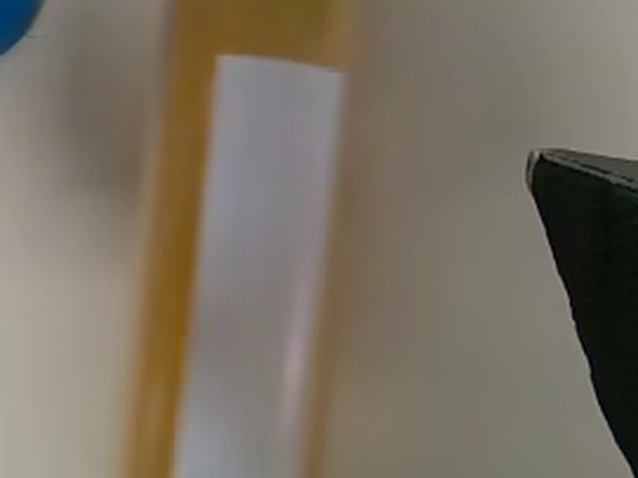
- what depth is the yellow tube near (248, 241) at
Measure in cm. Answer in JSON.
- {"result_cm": 12.2}
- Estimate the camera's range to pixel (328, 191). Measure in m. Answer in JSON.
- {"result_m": 0.127}
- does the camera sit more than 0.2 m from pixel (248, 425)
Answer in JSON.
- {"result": false}
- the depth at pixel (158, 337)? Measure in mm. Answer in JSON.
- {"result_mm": 125}
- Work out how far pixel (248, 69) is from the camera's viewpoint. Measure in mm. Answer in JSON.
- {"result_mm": 121}
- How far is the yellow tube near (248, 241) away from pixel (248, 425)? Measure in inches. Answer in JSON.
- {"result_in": 0.9}
